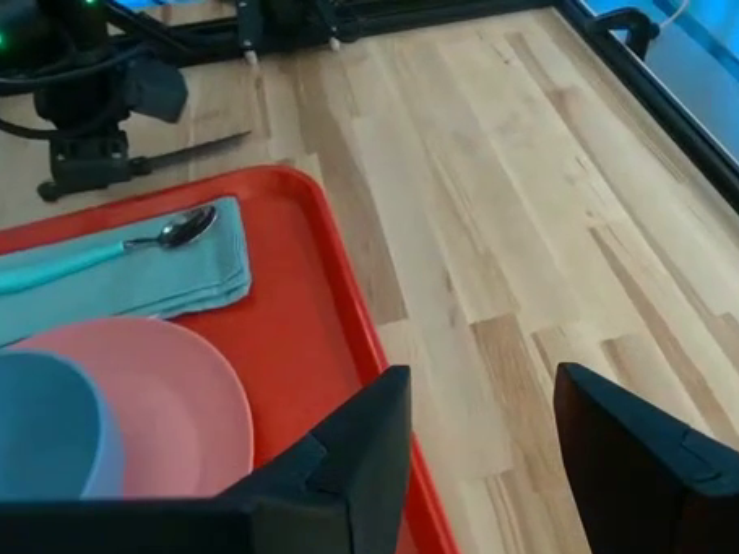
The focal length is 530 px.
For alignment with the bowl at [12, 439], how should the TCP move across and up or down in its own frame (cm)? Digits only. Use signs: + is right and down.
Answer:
(-28.5, 15.1)
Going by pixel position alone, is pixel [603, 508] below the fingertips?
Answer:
yes
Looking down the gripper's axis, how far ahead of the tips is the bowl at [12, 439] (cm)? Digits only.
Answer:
18.8
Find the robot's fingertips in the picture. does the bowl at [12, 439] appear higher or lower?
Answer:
lower
